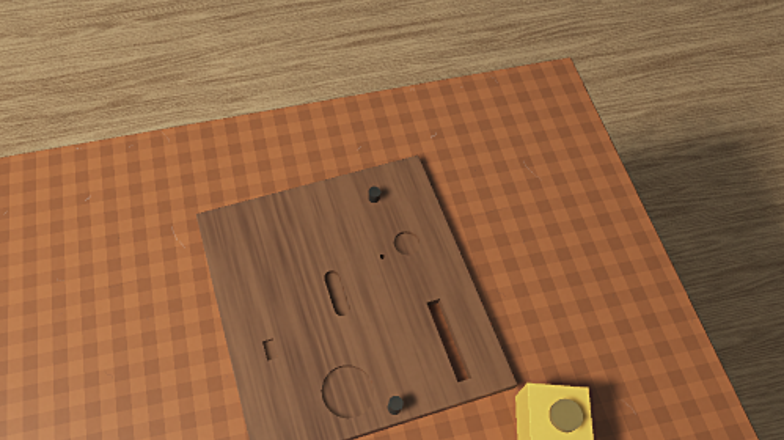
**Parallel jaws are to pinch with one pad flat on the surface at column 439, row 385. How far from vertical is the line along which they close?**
0°

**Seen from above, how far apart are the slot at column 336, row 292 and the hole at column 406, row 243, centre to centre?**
75 mm

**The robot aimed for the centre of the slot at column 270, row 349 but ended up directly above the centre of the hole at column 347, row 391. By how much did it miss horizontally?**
70 mm

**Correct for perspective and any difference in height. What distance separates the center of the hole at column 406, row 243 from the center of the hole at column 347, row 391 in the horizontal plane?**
136 mm

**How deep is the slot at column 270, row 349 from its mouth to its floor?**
4 mm

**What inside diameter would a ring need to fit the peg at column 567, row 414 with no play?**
22 mm

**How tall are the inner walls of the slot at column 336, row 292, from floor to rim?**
6 mm

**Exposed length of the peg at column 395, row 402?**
15 mm

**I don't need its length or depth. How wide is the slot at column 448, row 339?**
12 mm

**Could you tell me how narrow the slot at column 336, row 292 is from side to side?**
13 mm

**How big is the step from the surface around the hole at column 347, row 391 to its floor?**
4 mm

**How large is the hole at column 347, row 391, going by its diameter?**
41 mm

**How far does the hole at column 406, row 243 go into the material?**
4 mm

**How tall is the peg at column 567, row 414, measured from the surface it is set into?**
7 mm

